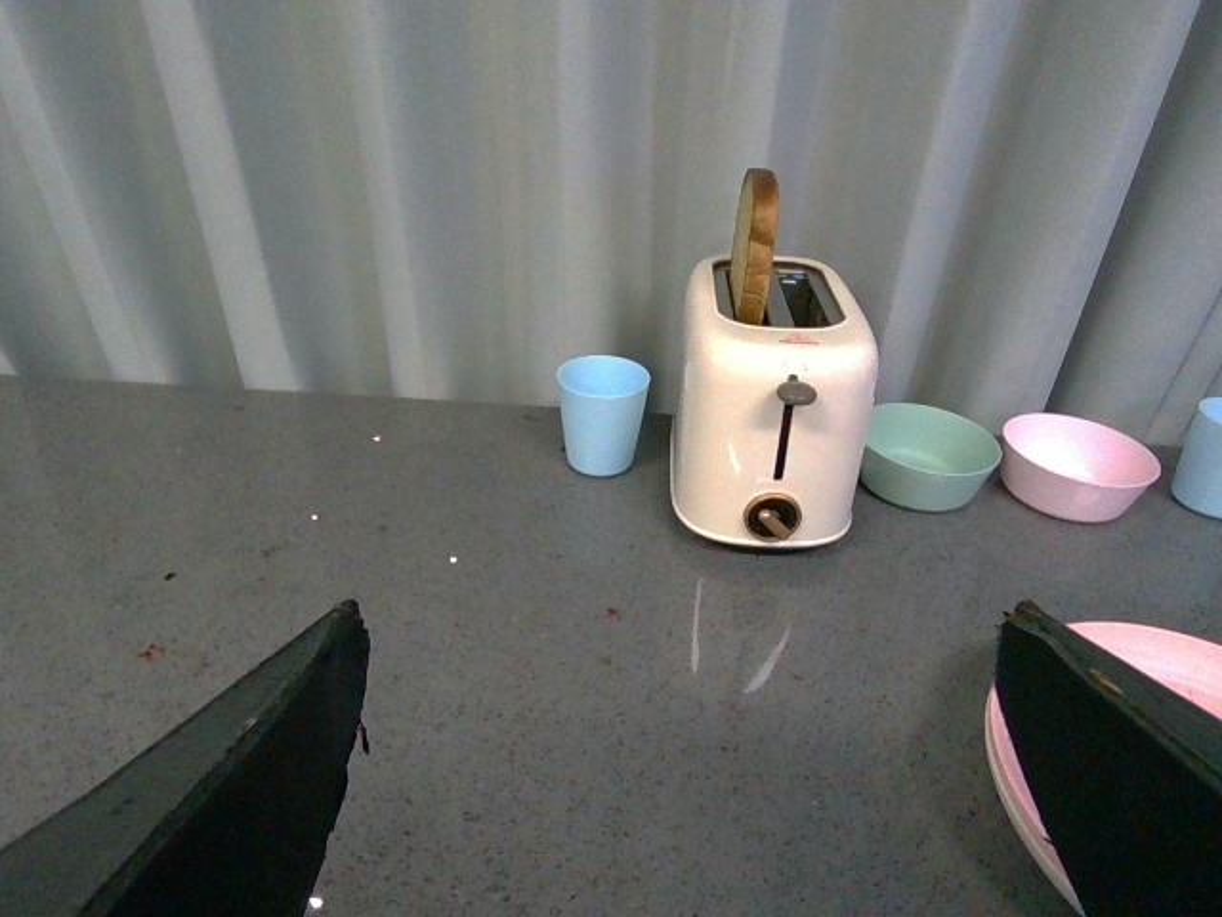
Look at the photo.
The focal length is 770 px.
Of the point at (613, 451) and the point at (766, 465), the point at (613, 451) is lower.
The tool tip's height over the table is 0.278 m.
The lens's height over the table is 0.349 m.
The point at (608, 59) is 0.315 m above the table.
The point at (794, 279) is 0.153 m above the table.
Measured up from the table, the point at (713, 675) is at 0.000 m.
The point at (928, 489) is 0.026 m above the table.
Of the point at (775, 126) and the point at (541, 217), the point at (775, 126) is higher.
